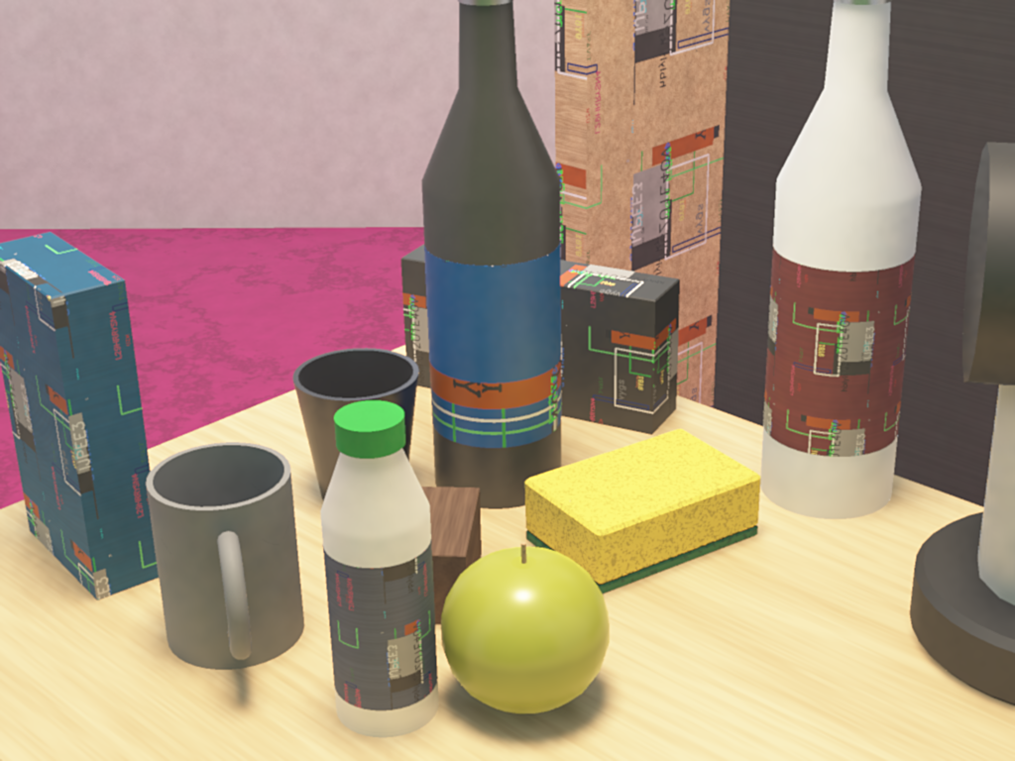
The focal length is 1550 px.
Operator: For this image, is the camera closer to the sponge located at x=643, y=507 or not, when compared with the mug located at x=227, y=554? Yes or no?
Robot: no
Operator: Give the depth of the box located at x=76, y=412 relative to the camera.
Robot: ~77.2 cm
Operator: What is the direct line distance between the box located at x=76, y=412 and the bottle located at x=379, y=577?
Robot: ~20.0 cm
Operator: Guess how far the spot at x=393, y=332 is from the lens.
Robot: ~354.6 cm
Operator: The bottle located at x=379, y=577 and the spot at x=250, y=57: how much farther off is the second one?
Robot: ~335.4 cm
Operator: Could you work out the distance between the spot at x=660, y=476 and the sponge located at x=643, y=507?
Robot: ~3.6 cm
